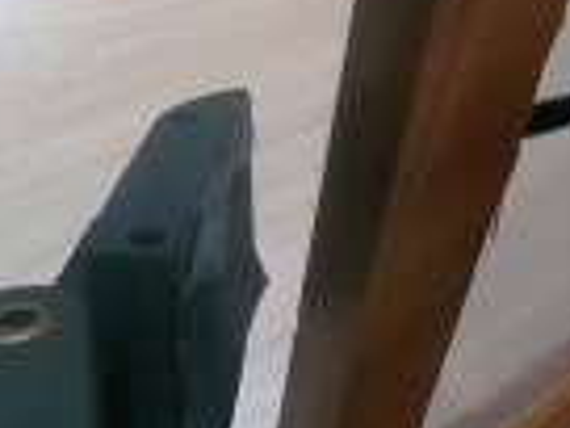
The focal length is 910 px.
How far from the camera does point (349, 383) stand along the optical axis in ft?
0.30

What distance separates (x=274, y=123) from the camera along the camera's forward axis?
27.3 cm

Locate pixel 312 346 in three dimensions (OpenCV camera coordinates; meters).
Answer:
(0.003, 0.013, 0.094)

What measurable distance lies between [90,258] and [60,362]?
11mm

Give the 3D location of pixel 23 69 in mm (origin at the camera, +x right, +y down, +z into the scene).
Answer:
(-73, -41, 258)

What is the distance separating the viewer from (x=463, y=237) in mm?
85

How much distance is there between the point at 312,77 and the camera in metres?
0.29

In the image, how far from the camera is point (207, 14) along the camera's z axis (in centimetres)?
29.1

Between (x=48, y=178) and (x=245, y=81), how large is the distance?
0.07m

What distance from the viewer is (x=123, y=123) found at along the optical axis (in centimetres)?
25.7

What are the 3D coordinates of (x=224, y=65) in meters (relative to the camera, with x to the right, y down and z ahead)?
(-0.019, -0.046, 0.280)

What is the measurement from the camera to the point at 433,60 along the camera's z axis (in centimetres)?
6.9

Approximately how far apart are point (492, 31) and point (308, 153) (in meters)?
0.20

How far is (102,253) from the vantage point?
75 mm

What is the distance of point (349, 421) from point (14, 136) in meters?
0.17

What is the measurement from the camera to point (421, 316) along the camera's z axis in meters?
0.09
